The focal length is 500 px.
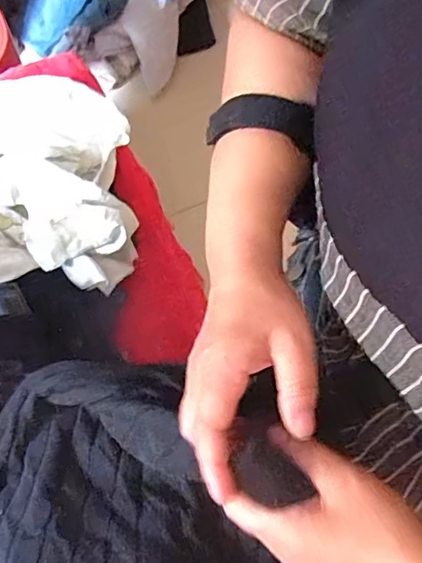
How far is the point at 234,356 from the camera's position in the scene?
0.894ft

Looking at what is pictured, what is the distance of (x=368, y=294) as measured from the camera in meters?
0.254

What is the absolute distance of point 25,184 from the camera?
0.704 m

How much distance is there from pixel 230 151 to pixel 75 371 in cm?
29.2

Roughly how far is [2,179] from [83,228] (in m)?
0.158

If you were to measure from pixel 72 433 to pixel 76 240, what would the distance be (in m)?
0.271

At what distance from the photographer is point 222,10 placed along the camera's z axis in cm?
161.4

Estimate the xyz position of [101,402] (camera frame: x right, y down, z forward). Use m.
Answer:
(-0.113, 0.120, 0.476)

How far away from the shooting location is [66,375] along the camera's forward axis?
0.498m

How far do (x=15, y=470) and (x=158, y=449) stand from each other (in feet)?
0.658

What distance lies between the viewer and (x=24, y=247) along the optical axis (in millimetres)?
682

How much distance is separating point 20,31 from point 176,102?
0.496 meters

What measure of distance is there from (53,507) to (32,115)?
1.970 feet

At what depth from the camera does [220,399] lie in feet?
0.881

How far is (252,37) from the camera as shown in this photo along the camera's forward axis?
0.339 m

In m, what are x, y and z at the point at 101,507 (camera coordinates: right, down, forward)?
(-0.120, 0.239, 0.503)

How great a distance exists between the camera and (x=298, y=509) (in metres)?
0.276

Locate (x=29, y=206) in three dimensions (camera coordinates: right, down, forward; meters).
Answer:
(-0.264, -0.106, 0.681)
